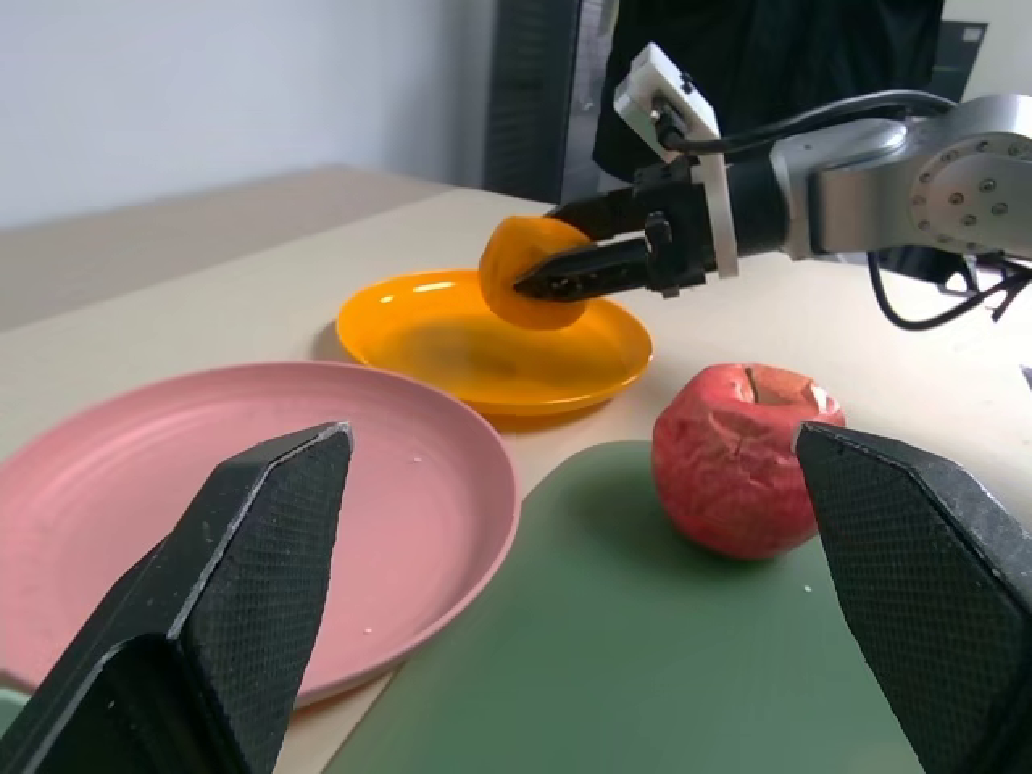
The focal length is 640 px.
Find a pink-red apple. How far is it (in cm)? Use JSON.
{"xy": [726, 466], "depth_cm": 23.0}
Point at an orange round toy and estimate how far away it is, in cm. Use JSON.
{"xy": [521, 242], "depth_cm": 34.5}
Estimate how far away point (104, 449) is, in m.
0.266
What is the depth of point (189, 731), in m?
0.059
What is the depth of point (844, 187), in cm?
29.1
